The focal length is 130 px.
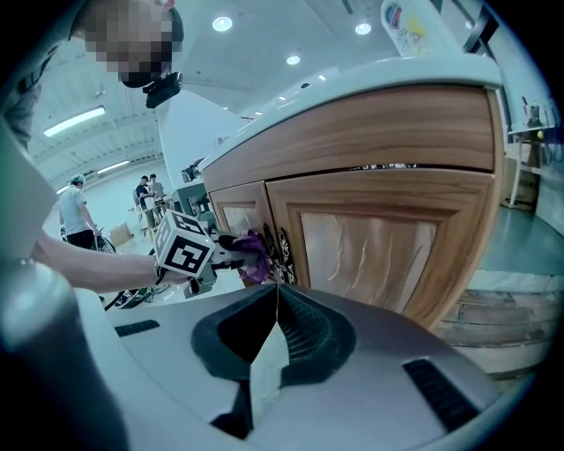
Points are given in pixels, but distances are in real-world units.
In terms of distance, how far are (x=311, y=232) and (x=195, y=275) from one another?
193 mm

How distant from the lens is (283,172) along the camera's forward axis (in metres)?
0.180

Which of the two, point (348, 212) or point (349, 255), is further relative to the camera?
point (349, 255)

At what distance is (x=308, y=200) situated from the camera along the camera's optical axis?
0.559 feet

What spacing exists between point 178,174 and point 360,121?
3.419 meters

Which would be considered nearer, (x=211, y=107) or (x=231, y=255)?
(x=231, y=255)

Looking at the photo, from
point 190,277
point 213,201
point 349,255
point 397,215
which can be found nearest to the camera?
point 397,215

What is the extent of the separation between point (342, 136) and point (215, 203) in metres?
0.380

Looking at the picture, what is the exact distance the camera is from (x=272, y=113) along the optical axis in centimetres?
14.7

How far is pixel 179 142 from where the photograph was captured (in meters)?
2.369

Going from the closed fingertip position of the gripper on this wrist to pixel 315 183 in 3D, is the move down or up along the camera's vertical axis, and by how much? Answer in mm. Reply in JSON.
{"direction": "up", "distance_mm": 98}

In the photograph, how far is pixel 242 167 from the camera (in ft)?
0.765

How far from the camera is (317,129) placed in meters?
0.126

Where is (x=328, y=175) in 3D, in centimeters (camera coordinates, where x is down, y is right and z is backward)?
(-5.0, 5.4, -14.0)

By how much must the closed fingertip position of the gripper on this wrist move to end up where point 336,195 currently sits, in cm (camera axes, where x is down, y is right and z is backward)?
(-8.2, 7.1, -3.7)

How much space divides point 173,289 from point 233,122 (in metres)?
4.672

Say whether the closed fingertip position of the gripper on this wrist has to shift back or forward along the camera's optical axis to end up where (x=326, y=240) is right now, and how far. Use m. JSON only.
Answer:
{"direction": "forward", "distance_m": 0.079}

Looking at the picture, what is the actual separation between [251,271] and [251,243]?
7.3 cm

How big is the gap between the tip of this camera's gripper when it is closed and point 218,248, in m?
0.164

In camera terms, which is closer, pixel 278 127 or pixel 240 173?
pixel 278 127

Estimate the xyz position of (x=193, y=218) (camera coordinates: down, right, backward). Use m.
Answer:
(-0.003, -0.156, -0.218)

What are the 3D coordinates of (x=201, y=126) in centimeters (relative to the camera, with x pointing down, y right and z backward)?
(-247.5, -204.4, -276.4)

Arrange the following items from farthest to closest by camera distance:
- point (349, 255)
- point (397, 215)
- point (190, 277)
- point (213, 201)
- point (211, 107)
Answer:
point (211, 107)
point (213, 201)
point (190, 277)
point (349, 255)
point (397, 215)

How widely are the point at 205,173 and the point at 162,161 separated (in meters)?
5.471

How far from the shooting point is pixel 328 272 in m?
0.206

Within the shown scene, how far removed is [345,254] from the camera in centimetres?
17.3

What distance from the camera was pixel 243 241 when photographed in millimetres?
273
